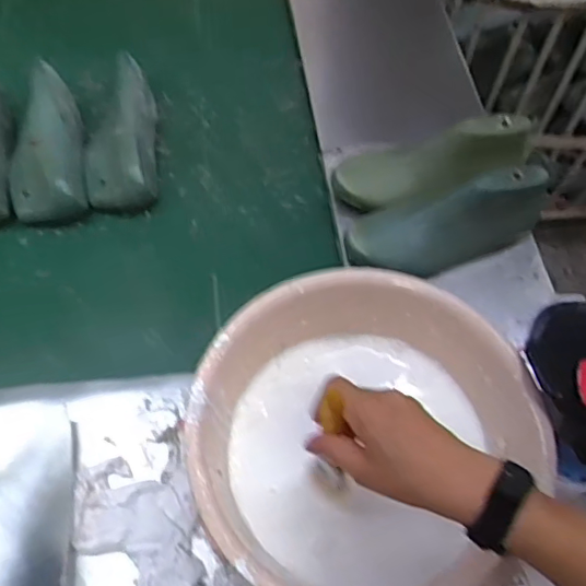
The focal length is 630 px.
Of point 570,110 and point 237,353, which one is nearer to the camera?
point 237,353

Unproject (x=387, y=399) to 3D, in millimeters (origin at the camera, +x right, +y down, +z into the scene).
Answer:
(71, 80, 472)

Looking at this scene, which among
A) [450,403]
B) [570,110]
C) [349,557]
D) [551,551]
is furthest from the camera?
[570,110]

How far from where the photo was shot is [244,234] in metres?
0.814

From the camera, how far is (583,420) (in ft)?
1.666

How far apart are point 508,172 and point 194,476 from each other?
1.611ft

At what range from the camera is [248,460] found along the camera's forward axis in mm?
604

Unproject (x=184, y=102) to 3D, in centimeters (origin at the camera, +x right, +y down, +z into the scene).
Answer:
(-16.2, -28.4, 93.2)

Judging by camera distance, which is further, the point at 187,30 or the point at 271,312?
the point at 187,30

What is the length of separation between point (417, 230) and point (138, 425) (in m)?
0.371

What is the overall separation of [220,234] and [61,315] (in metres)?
0.219

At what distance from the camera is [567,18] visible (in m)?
1.013

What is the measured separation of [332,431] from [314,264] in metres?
0.342

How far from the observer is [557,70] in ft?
3.583

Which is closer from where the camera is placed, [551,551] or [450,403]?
[551,551]

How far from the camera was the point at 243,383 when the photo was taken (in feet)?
2.046

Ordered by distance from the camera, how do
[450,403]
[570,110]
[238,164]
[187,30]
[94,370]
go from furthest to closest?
[570,110], [187,30], [238,164], [94,370], [450,403]

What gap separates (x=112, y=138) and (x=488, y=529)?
2.136ft

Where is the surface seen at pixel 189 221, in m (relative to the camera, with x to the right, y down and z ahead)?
(-0.137, -0.095, 0.829)

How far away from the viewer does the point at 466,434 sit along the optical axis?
0.638 metres

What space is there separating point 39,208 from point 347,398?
530mm

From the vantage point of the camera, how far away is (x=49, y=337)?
74.5cm

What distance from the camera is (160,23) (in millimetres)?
1021
